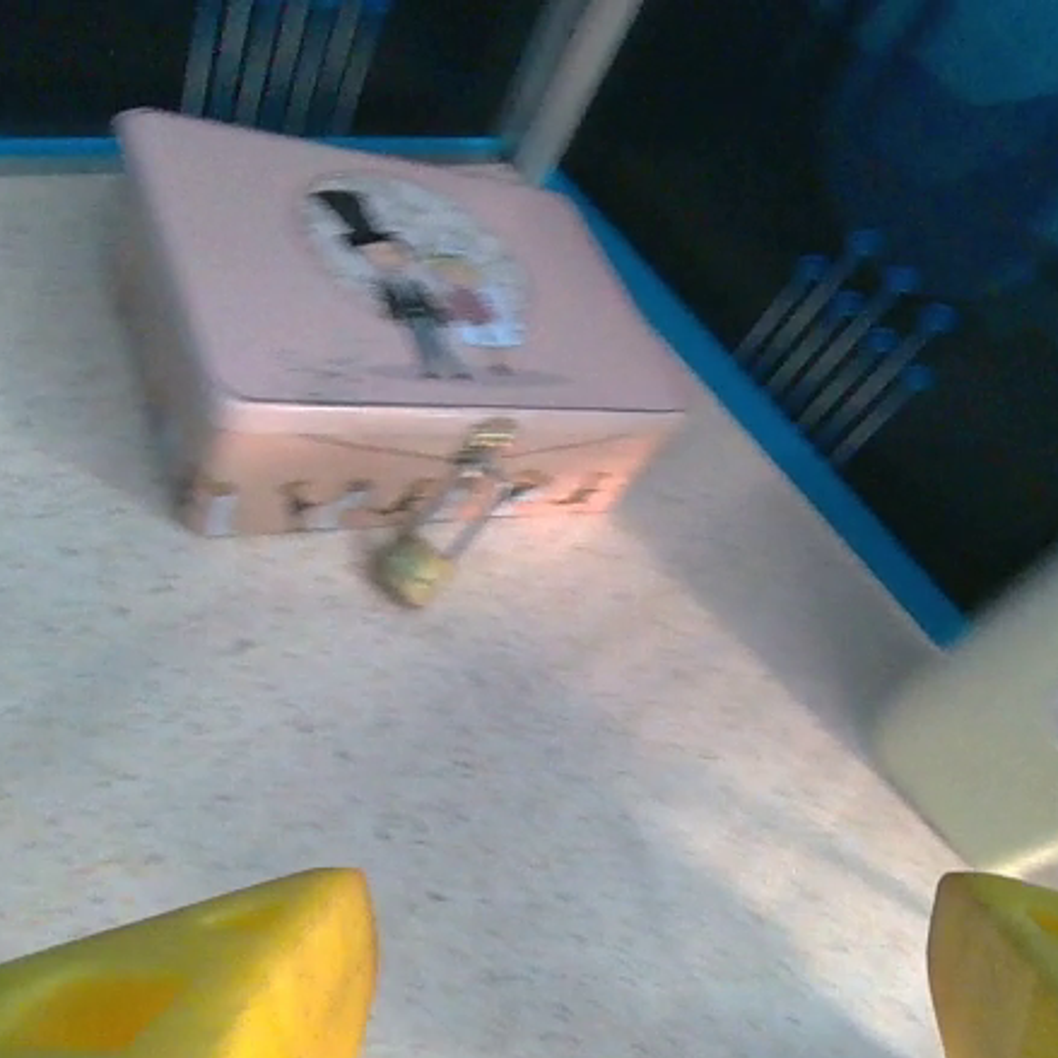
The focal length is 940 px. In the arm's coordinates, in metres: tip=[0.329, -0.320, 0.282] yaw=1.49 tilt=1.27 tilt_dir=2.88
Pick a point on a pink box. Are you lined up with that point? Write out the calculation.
Pink box: pixel (338, 307)
Where the gripper would land if lowered vertically: below the image
Offset right in the image: about -0.056 m
Offset up in the image: about 0.318 m
Image right, in the arm's axes = (cos(yaw), sin(yaw)) = (cos(1.49), sin(1.49)) = (0.081, 0.997)
Image up, in the arm's axes = (-sin(yaw), cos(yaw)) = (-0.997, 0.081)
Move = offset right * image right + offset up * image up = -0.056 * (0.081, 0.997) + 0.318 * (-0.997, 0.081) = (-0.322, -0.030) m
Target = tip + move = (0.329, -0.320) + (-0.322, -0.030) = (0.007, -0.350) m
Length of the move = sqrt((-0.322)^2 + (-0.030)^2) = 0.323 m
Lined up (within 0.02 m)? 0.323 >= 0.02, so no
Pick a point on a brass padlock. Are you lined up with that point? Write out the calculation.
Brass padlock: pixel (408, 567)
Where the gripper would land if lowered vertically: below the image
Offset right in the image: about 0.014 m
Offset up in the image: about 0.254 m
Image right, in the arm's axes = (cos(yaw), sin(yaw)) = (cos(1.49), sin(1.49)) = (0.081, 0.997)
Image up, in the arm's axes = (-sin(yaw), cos(yaw)) = (-0.997, 0.081)
Move = offset right * image right + offset up * image up = 0.014 * (0.081, 0.997) + 0.254 * (-0.997, 0.081) = (-0.252, 0.035) m
Target = tip + move = (0.329, -0.320) + (-0.252, 0.035) = (0.077, -0.285) m
Length of the move = sqrt((-0.252)^2 + 0.035^2) = 0.254 m
Lined up (within 0.02 m)? 0.254 >= 0.02, so no
